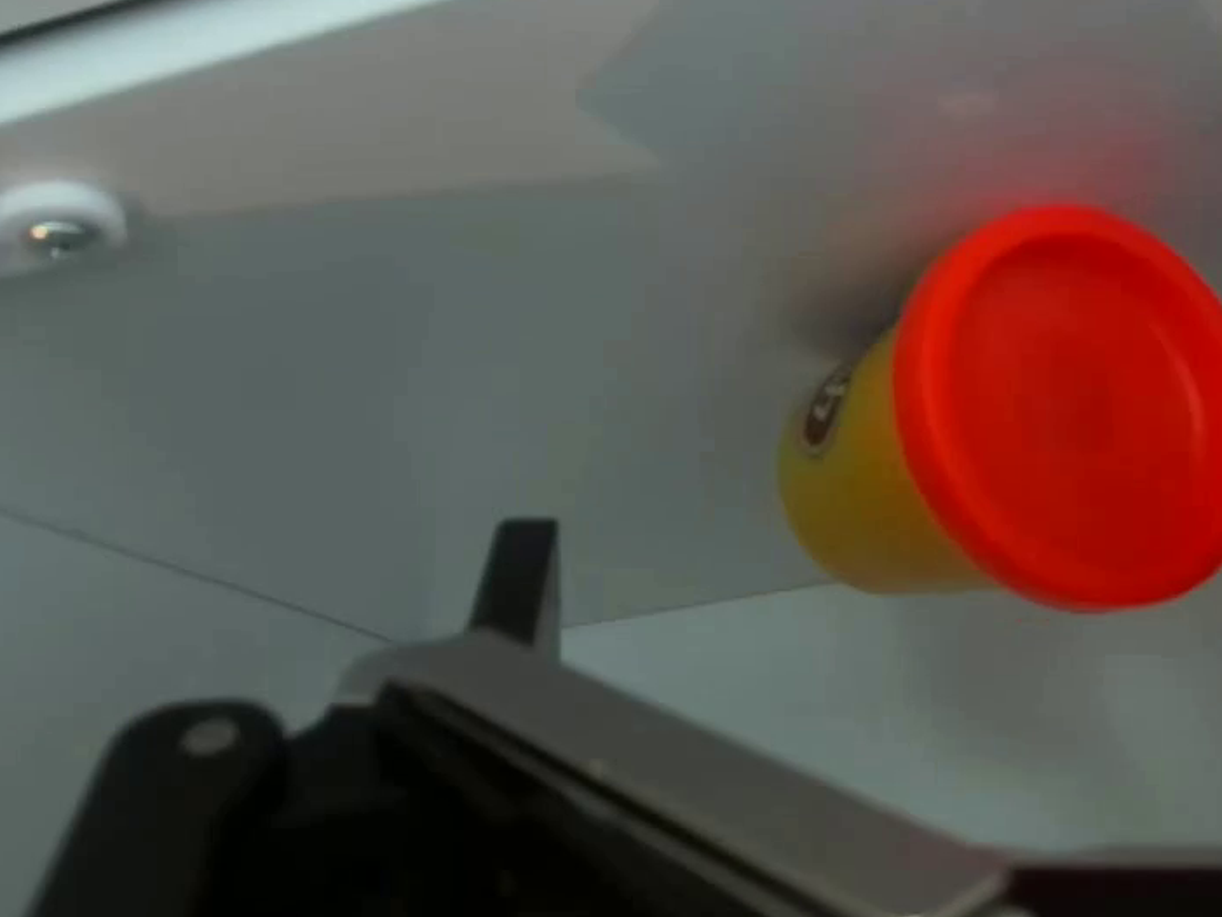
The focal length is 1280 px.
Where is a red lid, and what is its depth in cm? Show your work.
Position in the image: (1086, 407)
Opposite edges: (1034, 210), (1122, 605)
Apparent size = sqrt((1122 - 1034)^2 + (605 - 210)^2) = 405 px
Actual size: about 5.0 cm
Distance from the camera = focal length * actual size / apparent size = 1280 * 5.0 / 405 = 15.8 cm
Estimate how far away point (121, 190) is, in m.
0.14
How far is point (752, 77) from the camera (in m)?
0.13
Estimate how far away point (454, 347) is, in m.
0.18
